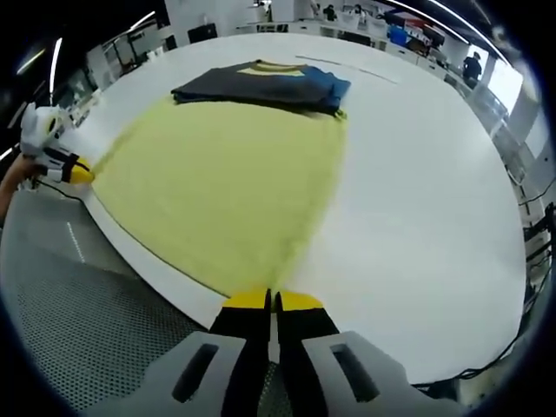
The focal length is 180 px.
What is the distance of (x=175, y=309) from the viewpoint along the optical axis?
5.01 inches

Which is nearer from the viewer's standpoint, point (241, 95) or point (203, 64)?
point (241, 95)

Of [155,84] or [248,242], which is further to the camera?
[155,84]

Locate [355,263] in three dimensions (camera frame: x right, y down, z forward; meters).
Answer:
(0.063, 0.043, 0.130)

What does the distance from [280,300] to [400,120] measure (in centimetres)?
30.5

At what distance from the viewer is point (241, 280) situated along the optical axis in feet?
0.421

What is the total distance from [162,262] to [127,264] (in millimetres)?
61

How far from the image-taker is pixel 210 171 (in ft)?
0.587

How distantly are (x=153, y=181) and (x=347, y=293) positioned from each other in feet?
0.744

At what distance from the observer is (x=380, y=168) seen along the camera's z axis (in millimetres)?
173

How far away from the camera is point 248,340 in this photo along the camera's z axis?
0.060 meters

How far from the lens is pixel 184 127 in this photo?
226 millimetres

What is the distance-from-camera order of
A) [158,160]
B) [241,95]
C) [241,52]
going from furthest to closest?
[241,52]
[241,95]
[158,160]

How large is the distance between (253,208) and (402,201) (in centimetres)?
14.7

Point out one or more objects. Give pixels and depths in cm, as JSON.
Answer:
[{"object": "dark folded garment", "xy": [261, 85], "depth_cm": 26.7}, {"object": "yellow garment", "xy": [217, 191], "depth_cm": 16.7}]

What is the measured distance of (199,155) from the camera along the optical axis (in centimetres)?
19.2

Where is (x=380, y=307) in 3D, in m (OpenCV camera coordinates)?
(0.082, 0.076, 0.111)

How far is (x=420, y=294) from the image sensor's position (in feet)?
0.355
